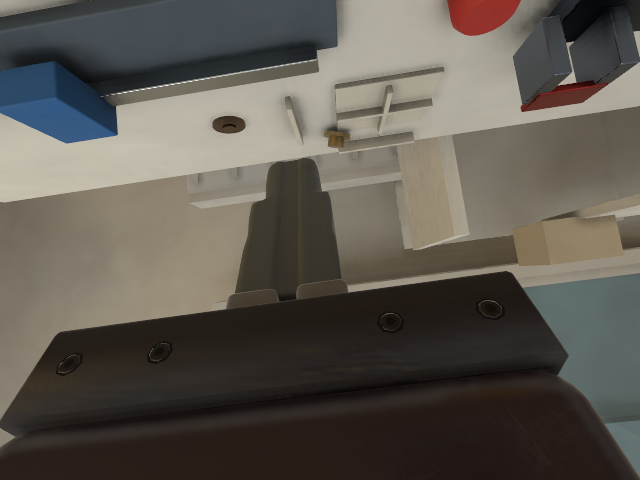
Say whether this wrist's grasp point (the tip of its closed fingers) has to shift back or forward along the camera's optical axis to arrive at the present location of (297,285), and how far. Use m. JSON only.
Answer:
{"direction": "back", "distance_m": 0.065}

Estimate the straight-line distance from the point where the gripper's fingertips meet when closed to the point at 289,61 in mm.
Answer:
238

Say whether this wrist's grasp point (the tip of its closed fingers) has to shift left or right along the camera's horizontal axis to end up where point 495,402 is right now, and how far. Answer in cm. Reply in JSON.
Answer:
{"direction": "right", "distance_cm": 3.5}

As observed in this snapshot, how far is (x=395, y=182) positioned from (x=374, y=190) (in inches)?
11.06

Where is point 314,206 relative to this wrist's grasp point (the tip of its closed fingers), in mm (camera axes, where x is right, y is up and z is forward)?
(8, -12, -40)

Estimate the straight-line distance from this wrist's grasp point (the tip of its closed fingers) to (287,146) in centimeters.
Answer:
49.9

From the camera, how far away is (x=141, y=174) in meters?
0.67

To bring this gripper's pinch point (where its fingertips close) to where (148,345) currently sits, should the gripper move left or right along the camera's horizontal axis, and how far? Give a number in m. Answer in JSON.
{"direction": "left", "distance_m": 0.023}

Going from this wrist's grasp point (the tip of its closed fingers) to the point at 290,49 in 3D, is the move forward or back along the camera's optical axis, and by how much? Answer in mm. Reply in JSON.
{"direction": "forward", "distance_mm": 184}

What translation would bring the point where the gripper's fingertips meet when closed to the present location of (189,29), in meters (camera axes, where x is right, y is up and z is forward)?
(-0.104, 0.162, 0.148)

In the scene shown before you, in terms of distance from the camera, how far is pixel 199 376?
2.32 inches

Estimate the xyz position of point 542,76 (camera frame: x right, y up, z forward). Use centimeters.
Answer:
(22.3, 16.4, 34.2)

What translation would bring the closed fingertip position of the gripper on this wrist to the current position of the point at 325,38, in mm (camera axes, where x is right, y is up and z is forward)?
(15, 174, 182)

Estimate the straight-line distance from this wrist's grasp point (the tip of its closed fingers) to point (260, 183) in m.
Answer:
1.34

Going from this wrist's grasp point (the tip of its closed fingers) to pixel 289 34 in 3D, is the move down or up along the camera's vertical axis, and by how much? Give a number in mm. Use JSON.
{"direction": "up", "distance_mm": 170}

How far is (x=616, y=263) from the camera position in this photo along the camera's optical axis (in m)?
1.45

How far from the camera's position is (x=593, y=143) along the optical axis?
151.2cm

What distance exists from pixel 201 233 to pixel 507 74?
5.550 feet

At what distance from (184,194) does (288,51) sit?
1.74 metres

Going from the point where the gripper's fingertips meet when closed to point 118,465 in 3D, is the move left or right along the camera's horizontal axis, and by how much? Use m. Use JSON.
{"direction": "left", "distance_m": 0.019}
